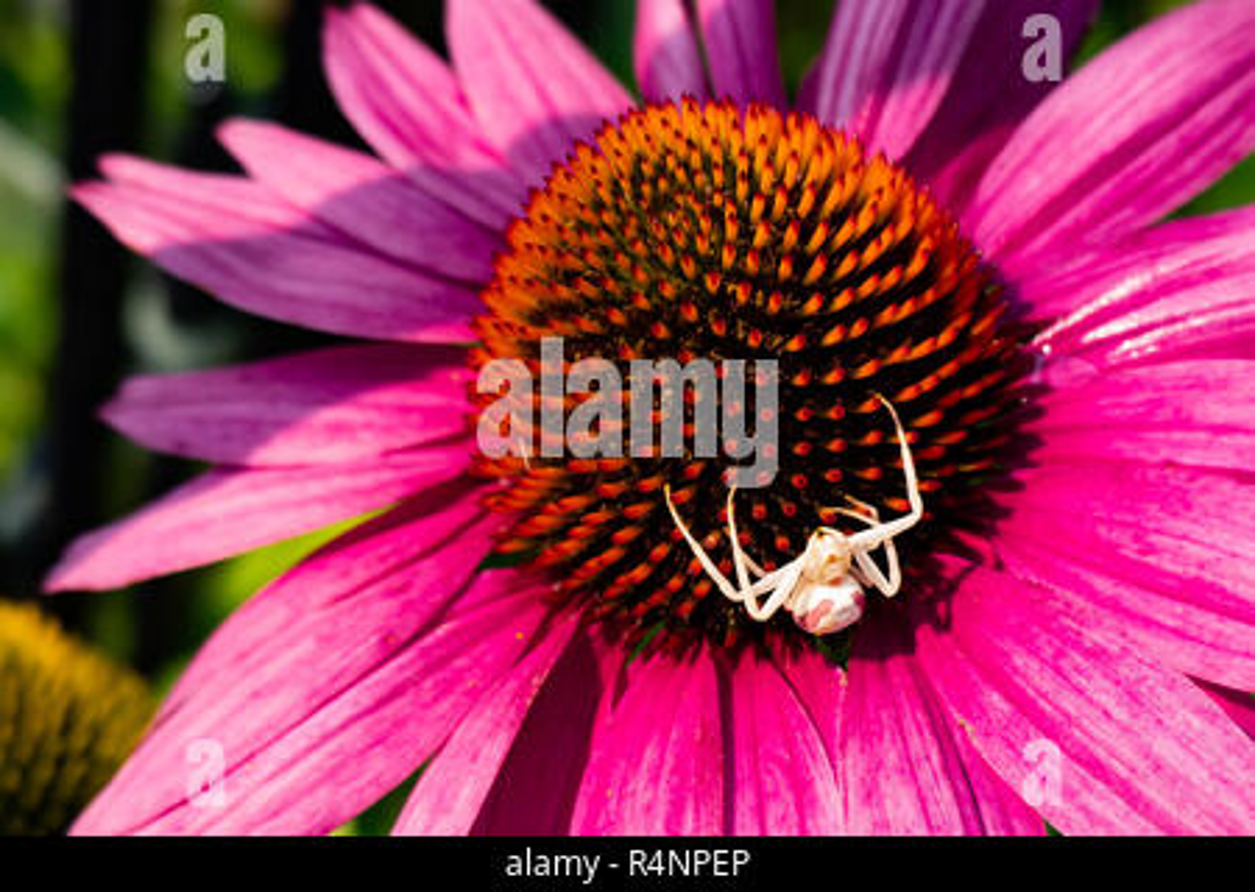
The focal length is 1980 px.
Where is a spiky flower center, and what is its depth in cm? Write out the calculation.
Location: (748, 291)
Edge pixels: (503, 508), (949, 218)
Size in the image = sqrt((949 - 503)^2 + (508 - 218)^2) = 532 px
Physical size: about 3.5 cm
Distance from the camera = focal length * physical size / size in the image = 1980 * 3.5 / 532 = 13.0 cm
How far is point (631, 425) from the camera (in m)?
0.126
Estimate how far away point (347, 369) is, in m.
0.147
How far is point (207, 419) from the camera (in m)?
0.145
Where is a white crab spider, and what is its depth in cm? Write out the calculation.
Location: (821, 561)
Edge pixels: (726, 595), (921, 517)
Size in the image = sqrt((921 - 726)^2 + (595 - 517)^2) = 210 px
Physical size: about 1.3 cm
Distance from the camera = focal length * physical size / size in the image = 1980 * 1.3 / 210 = 12.3 cm
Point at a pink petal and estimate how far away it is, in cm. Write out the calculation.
Location: (333, 717)
Edge pixels: (76, 829), (539, 600)
Size in the image = sqrt((539 - 76)^2 + (829 - 600)^2) = 517 px
Physical size: about 3.3 cm
Distance from the camera = focal length * physical size / size in the image = 1980 * 3.3 / 517 = 12.6 cm
